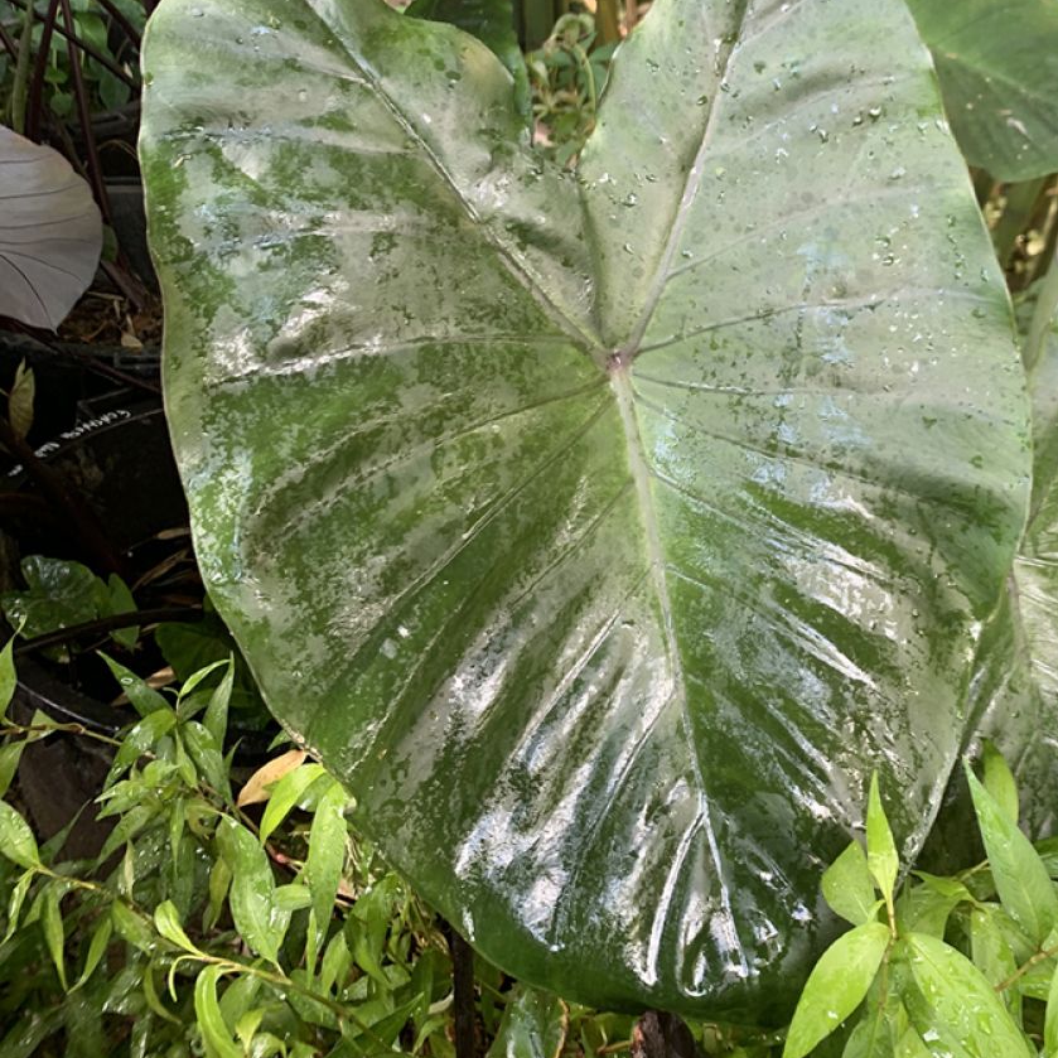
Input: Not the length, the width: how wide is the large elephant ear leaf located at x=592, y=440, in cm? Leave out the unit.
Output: 43
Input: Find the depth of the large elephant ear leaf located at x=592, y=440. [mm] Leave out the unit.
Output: 790
